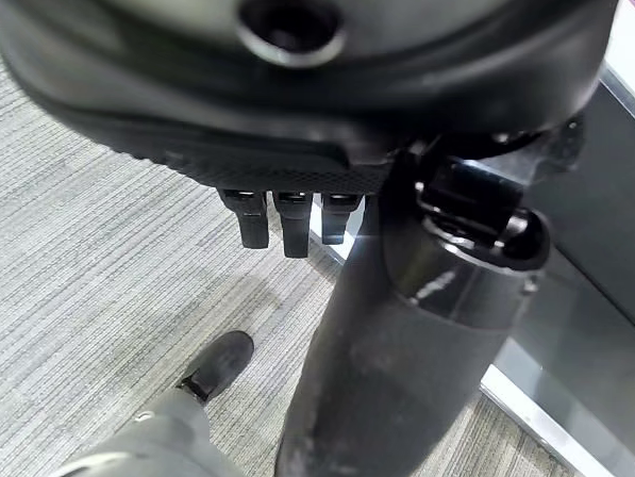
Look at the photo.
(1) Camera-wise, the surface at column 278, row 73 or the surface at column 229, row 307, which is closer?
Solution: surface at column 278, row 73
(2) Guess how far the surface at column 389, row 376 is from the lens. Use metres. Number only.
Solution: 0.062
(3) What's the depth to the surface at column 430, row 422 (metres)? Number only.
Solution: 0.063
(4) Does the surface at column 550, row 433 or the surface at column 425, row 50 sit farther from the camera?
Solution: surface at column 550, row 433
(5) What depth would a depth sensor at the camera report for the surface at column 101, row 188 (metres)? Number only.
Solution: 0.569
(6) need distance the surface at column 229, row 307 to the surface at column 425, row 50
Use metres. Number only.
Solution: 0.566
